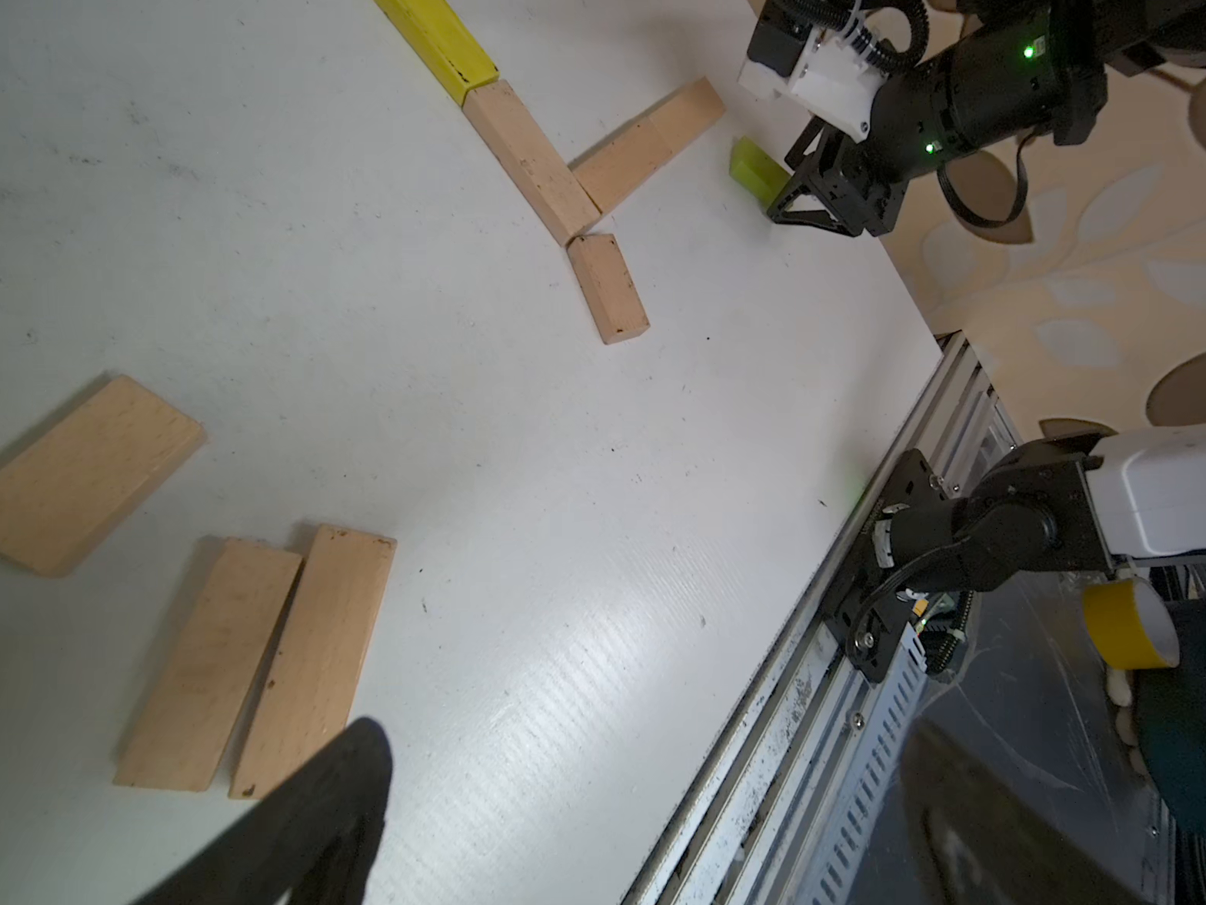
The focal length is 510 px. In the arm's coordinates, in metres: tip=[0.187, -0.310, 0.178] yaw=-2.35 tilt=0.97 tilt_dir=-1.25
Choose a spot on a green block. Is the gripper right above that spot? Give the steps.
Green block: at (758, 172)
Where the gripper would land: (437, 696)
Offset right in the picture ≈ 0.192 m
Offset up in the picture ≈ 0.358 m
Picture right, in the arm's axes = (cos(yaw), sin(yaw)) = (cos(-2.35), sin(-2.35)) = (-0.703, -0.711)
Picture up, in the arm's axes = (-sin(yaw), cos(yaw)) = (0.711, -0.703)
Move = offset right × picture right + offset up × picture up = 0.192 × (-0.703, -0.711) + 0.358 × (0.711, -0.703) = (0.120, -0.388) m
New position = tip + move = (0.187, -0.310) + (0.120, -0.388) = (0.307, -0.698) m
Length of the move = √(0.120² + (-0.388)²) = 0.406 m
Lined up (within 0.02 m)? 0.406 ≥ 0.02, so no
